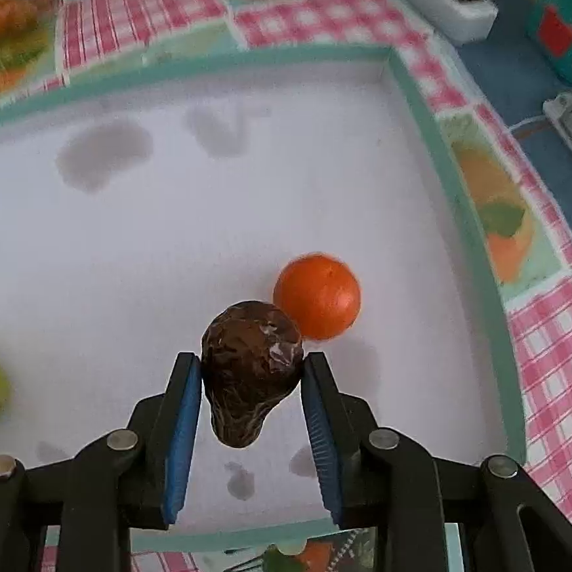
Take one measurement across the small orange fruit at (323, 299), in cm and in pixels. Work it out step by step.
Actual size ≈ 3.5 cm
Edges: (290, 261), (348, 327)
Apparent size = √((348 − 290)² + (327 − 261)²) = 88 px
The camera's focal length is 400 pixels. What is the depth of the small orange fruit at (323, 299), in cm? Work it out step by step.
Distance = focal length × actual size / apparent size = 400 × 3.5 / 88 = 15.9 cm
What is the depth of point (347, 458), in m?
0.073
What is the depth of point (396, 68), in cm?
20.4
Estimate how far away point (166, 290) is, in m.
0.186
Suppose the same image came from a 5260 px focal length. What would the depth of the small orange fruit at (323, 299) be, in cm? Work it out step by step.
Distance = focal length × actual size / apparent size = 5260 × 3.5 / 88 = 209.2 cm
